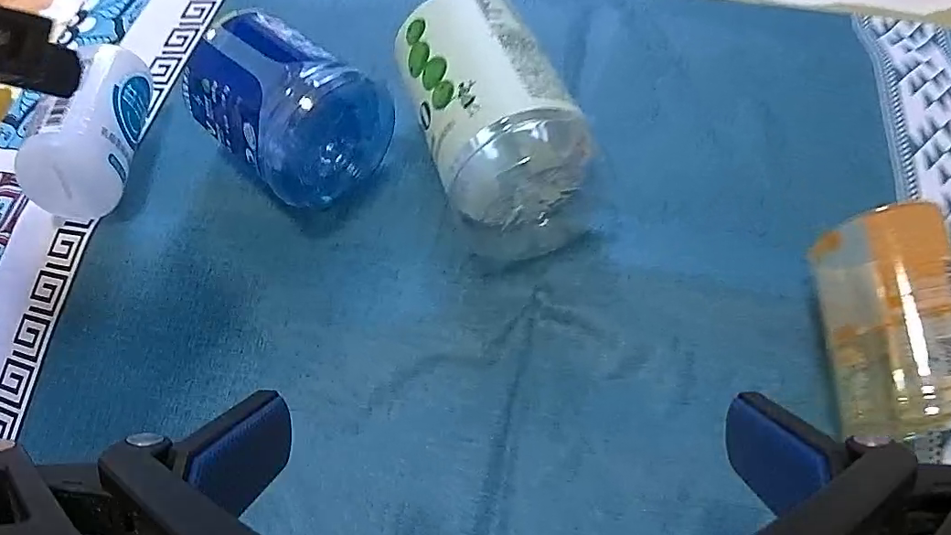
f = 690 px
What's the blue cup seen at (293,124)'s width?
A. 6 cm
B. 4 cm
C. 10 cm
A
What distance separates the green-dotted white cup seen at (494,124) from the camera?
A. 48 cm
B. 25 cm
B
I'd like to know the distance between the blue cup seen at (293,124) and the teal cloth seen at (513,332).
A. 7 cm
B. 4 cm
C. 12 cm
D. 21 cm
C
